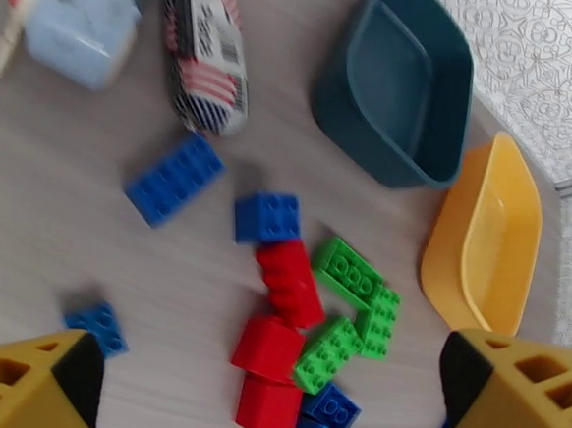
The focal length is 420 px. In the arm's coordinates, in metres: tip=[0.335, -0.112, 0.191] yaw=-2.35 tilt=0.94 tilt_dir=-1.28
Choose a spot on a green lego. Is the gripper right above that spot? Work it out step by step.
Green lego: at (350, 277)
Spot straight below the gripper: (107, 323)
Offset right in the picture ≈ 0.193 m
Offset up in the picture ≈ 0.035 m
Picture right, in the arm's axes = (cos(yaw), sin(yaw)) = (cos(-2.35), sin(-2.35)) = (-0.703, -0.711)
Picture up, in the arm's axes = (-sin(yaw), cos(yaw)) = (0.711, -0.703)
Move = offset right * picture right + offset up * picture up = 0.193 * (-0.703, -0.711) + 0.035 * (0.711, -0.703) = (-0.111, -0.162) m
Goal = tip + move = (0.335, -0.112) + (-0.111, -0.162) = (0.224, -0.274) m
Length of the move = sqrt((-0.111)^2 + (-0.162)^2) = 0.196 m
Lined up (within 0.02 m)? 0.196 >= 0.02, so no
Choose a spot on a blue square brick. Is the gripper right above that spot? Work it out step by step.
Blue square brick: at (265, 217)
Spot straight below the gripper: (107, 323)
Offset right in the picture ≈ 0.096 m
Offset up in the picture ≈ 0.072 m
Picture right, in the arm's axes = (cos(yaw), sin(yaw)) = (cos(-2.35), sin(-2.35)) = (-0.703, -0.711)
Picture up, in the arm's axes = (-sin(yaw), cos(yaw)) = (0.711, -0.703)
Move = offset right * picture right + offset up * picture up = 0.096 * (-0.703, -0.711) + 0.072 * (0.711, -0.703) = (-0.016, -0.119) m
Goal = tip + move = (0.335, -0.112) + (-0.016, -0.119) = (0.319, -0.231) m
Length of the move = sqrt((-0.016)^2 + (-0.119)^2) = 0.120 m
Lined up (within 0.02 m)? 0.120 >= 0.02, so no
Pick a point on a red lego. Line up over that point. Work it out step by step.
Red lego: at (288, 277)
Spot straight below the gripper: (107, 323)
Offset right in the picture ≈ 0.120 m
Offset up in the picture ≈ 0.034 m
Picture right, in the arm's axes = (cos(yaw), sin(yaw)) = (cos(-2.35), sin(-2.35)) = (-0.703, -0.711)
Picture up, in the arm's axes = (-sin(yaw), cos(yaw)) = (0.711, -0.703)
Move = offset right * picture right + offset up * picture up = 0.120 * (-0.703, -0.711) + 0.034 * (0.711, -0.703) = (-0.060, -0.109) m
Goal = tip + move = (0.335, -0.112) + (-0.060, -0.109) = (0.275, -0.221) m
Length of the move = sqrt((-0.060)^2 + (-0.109)^2) = 0.124 m
Lined up to begin with (within 0.02 m)? 0.124 >= 0.02, so no
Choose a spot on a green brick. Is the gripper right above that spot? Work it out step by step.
Green brick: at (331, 347)
Spot straight below the gripper: (107, 323)
Offset right in the picture ≈ 0.171 m
Offset up in the picture ≈ -0.022 m
Picture right, in the arm's axes = (cos(yaw), sin(yaw)) = (cos(-2.35), sin(-2.35)) = (-0.703, -0.711)
Picture up, in the arm's axes = (-sin(yaw), cos(yaw)) = (0.711, -0.703)
Move = offset right * picture right + offset up * picture up = 0.171 * (-0.703, -0.711) + (-0.022) * (0.711, -0.703) = (-0.136, -0.106) m
Goal = tip + move = (0.335, -0.112) + (-0.136, -0.106) = (0.199, -0.218) m
Length of the move = sqrt((-0.136)^2 + (-0.106)^2) = 0.172 m
Lined up (within 0.02 m)? 0.172 >= 0.02, so no
